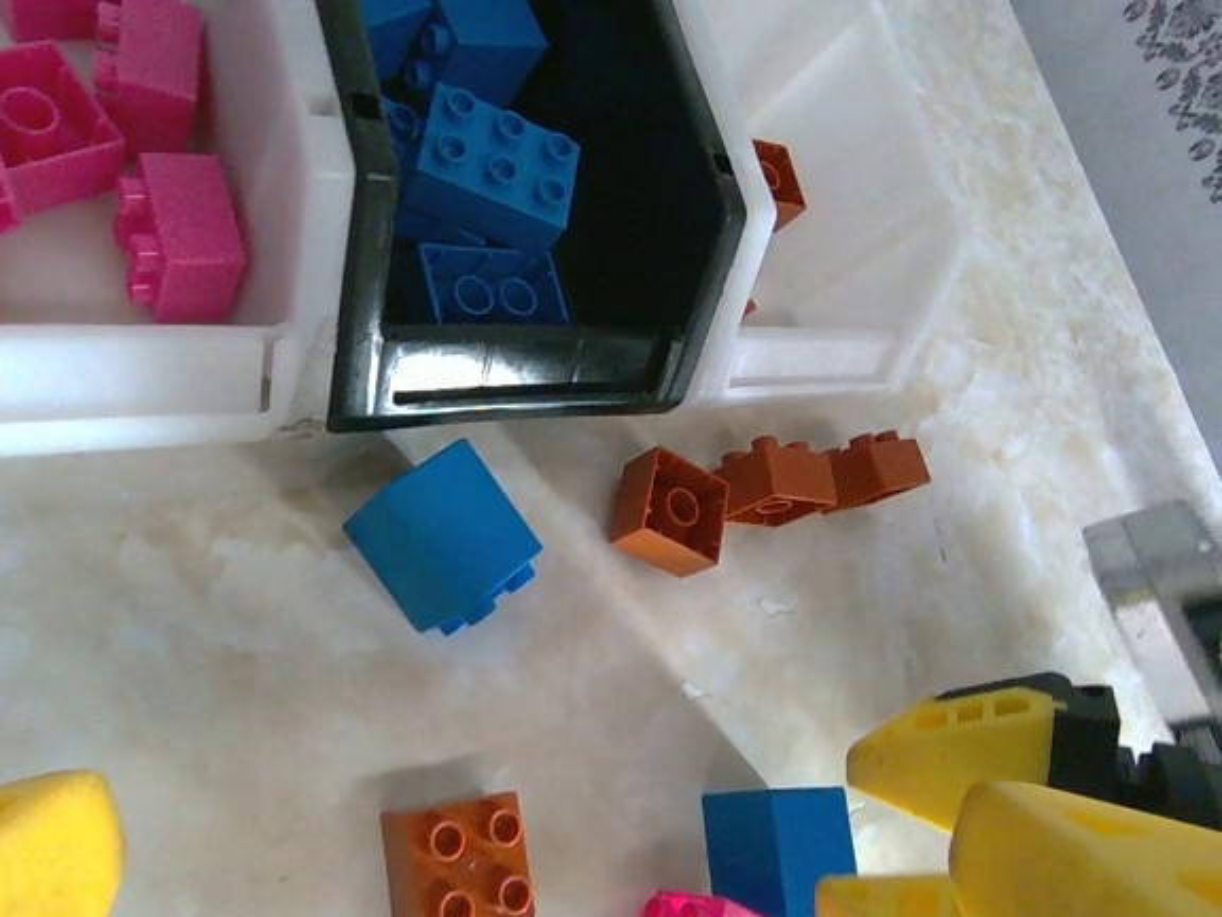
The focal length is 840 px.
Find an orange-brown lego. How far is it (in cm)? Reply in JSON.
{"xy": [461, 881], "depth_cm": 20.5}
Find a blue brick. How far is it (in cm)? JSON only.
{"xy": [442, 535], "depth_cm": 21.7}
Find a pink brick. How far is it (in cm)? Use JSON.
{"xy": [60, 139], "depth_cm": 20.9}
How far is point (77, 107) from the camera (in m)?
0.210
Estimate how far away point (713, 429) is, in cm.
32.3
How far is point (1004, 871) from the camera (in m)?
0.085
